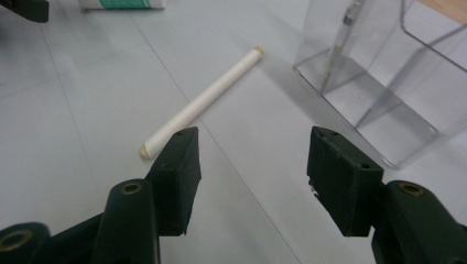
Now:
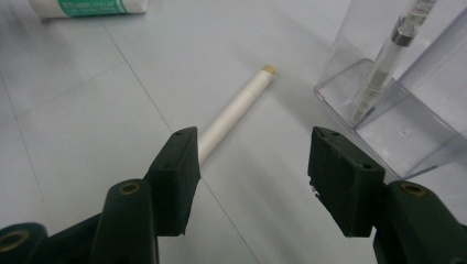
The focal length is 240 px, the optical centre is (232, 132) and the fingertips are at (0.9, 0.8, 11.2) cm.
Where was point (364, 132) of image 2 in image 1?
[329, 96]
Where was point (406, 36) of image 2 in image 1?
[352, 19]
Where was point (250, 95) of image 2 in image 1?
[243, 66]
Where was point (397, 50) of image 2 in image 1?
[346, 29]
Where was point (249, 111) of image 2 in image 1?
[241, 78]
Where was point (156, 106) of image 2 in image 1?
[170, 73]
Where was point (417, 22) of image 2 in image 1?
[357, 9]
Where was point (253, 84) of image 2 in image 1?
[246, 58]
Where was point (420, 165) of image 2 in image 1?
[367, 117]
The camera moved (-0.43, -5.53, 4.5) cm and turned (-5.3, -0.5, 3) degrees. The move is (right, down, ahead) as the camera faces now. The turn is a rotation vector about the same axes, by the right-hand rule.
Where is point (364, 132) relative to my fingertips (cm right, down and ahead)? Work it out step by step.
Same point in image 1: (329, 96)
Lens distortion: small
Corrected for the turn = (329, 96) rotated by (5.3, 0.5, -3) degrees = (331, 68)
Shift in y = 68 - 132 = -64 px
Pixels from centre = 68 - 132 = -64 px
Depth = (focal length * move down - pixels from centre * move ahead) / shift = (240 * (-5.53) - (-64) * 4.5) / (-64) = (-1327.2 - (-288)) / (-64) = -1039.2 / (-64) = 16.2 cm
Right of the camera = (x - centre x) * depth / focal length = (364 - 232) * 16.2 / 240 = 8.9 cm
Down from the camera = (y - centre y) * depth / focal length = (132 - 132) * 16.2 / 240 = 0.0 cm
Offset = (right, down, depth) - fingertips = (8.9, 0.0, 16.2) - (0.9, 0.8, 11.2) = (8.0, -0.8, 5.0) cm
Would the fingertips close on that exact spot? no
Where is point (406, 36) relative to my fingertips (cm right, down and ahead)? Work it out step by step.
Same point in image 1: (352, 19)
Lens distortion: small
Corrected for the turn = (352, 19) rotated by (5.3, 0.5, -3) degrees = (354, -17)
Shift in y = -17 - 36 = -53 px
Pixels from centre = -17 - 132 = -149 px
Depth = (focal length * move down - pixels from centre * move ahead) / shift = (240 * (-5.53) - (-149) * 4.5) / (-53) = (-1327.2 - (-670.5)) / (-53) = -656.7 / (-53) = 12.4 cm
Right of the camera = (x - centre x) * depth / focal length = (406 - 232) * 12.4 / 240 = 9.0 cm
Down from the camera = (y - centre y) * depth / focal length = (36 - 132) * 12.4 / 240 = -5.0 cm
Offset = (right, down, depth) - fingertips = (9.0, -5.0, 12.4) - (0.9, 0.8, 11.2) = (8.1, -5.8, 1.2) cm
Would the fingertips close on that exact spot? no
